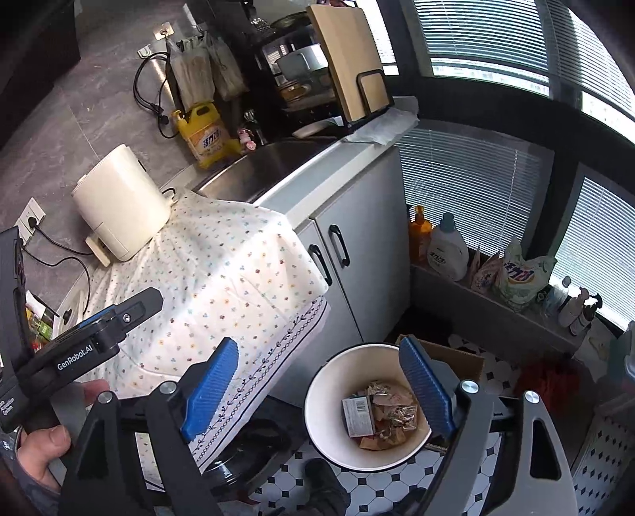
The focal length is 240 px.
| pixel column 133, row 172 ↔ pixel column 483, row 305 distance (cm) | 115.5 |
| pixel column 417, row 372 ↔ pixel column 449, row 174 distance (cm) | 75.4 |
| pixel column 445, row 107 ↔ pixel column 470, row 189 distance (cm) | 27.3 |
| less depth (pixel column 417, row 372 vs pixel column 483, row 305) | pixel column 417, row 372 |
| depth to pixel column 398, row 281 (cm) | 87.0 |
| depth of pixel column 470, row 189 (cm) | 62.3 |
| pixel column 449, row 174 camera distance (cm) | 64.2 |
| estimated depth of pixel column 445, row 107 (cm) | 47.1 |
